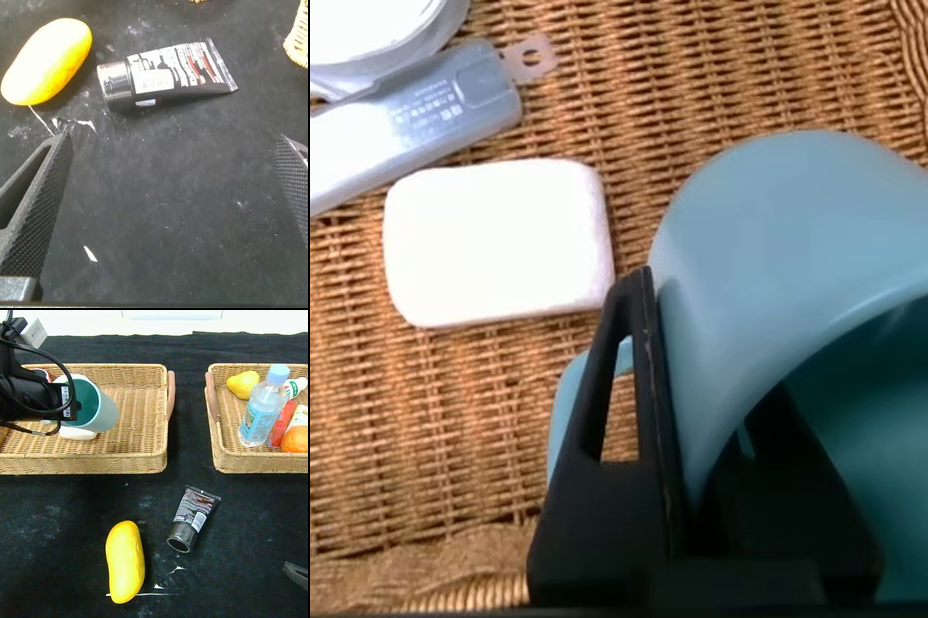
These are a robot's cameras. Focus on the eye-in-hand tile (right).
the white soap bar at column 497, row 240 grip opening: 0.06 m.
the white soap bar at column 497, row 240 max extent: 0.08 m.
